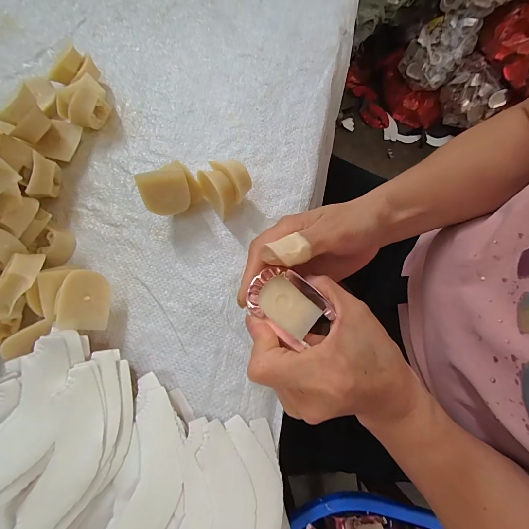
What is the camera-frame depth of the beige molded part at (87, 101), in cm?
28.8
